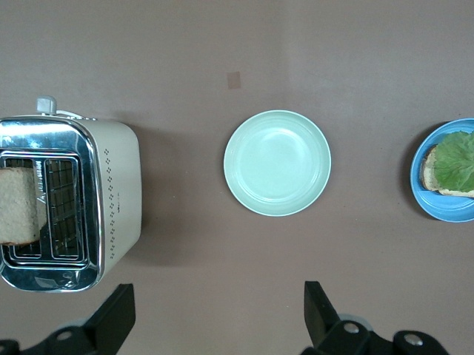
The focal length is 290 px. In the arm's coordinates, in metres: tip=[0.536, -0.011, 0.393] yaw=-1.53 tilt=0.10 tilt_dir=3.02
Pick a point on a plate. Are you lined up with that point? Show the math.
Plate: pixel (277, 157)
Where the gripper would land: (237, 176)
Error right in the image: about 0.077 m
Error up in the image: about 0.034 m
Image right, in the arm's axes = (cos(yaw), sin(yaw)) = (cos(-1.53), sin(-1.53)) = (0.041, -0.999)
Image up, in the arm's axes = (-sin(yaw), cos(yaw)) = (0.999, 0.041)
Move = error right * image right + error up * image up = 0.077 * (0.041, -0.999) + 0.034 * (0.999, 0.041) = (0.037, -0.076) m
New position = tip + move = (0.536, -0.011) + (0.037, -0.076) = (0.573, -0.087) m
Distance to move = sqrt(0.037^2 + (-0.076)^2) = 0.085 m
Lined up (within 0.02 m)? 0.085 >= 0.02, so no
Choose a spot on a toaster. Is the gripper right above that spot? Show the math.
Toaster: pixel (83, 159)
Where the gripper would land: (237, 176)
Error right in the image: about -0.195 m
Error up in the image: about 0.055 m
Image right, in the arm's axes = (cos(yaw), sin(yaw)) = (cos(-1.53), sin(-1.53)) = (0.041, -0.999)
Image up, in the arm's axes = (-sin(yaw), cos(yaw)) = (0.999, 0.041)
Move = error right * image right + error up * image up = -0.195 * (0.041, -0.999) + 0.055 * (0.999, 0.041) = (0.047, 0.197) m
New position = tip + move = (0.536, -0.011) + (0.047, 0.197) = (0.583, 0.186) m
Distance to move = sqrt(0.047^2 + 0.197^2) = 0.203 m
Lined up (within 0.02 m)? 0.203 >= 0.02, so no
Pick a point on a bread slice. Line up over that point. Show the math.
Bread slice: pixel (18, 212)
Where the gripper would land: (237, 176)
Error right in the image: about -0.281 m
Error up in the image: about -0.011 m
Image right, in the arm's axes = (cos(yaw), sin(yaw)) = (cos(-1.53), sin(-1.53)) = (0.041, -0.999)
Image up, in the arm's axes = (-sin(yaw), cos(yaw)) = (0.999, 0.041)
Move = error right * image right + error up * image up = -0.281 * (0.041, -0.999) + (-0.011) * (0.999, 0.041) = (-0.023, 0.280) m
New position = tip + move = (0.536, -0.011) + (-0.023, 0.280) = (0.513, 0.269) m
Distance to move = sqrt((-0.023)^2 + 0.280^2) = 0.281 m
Lined up before the move (within 0.02 m)? 0.281 >= 0.02, so no
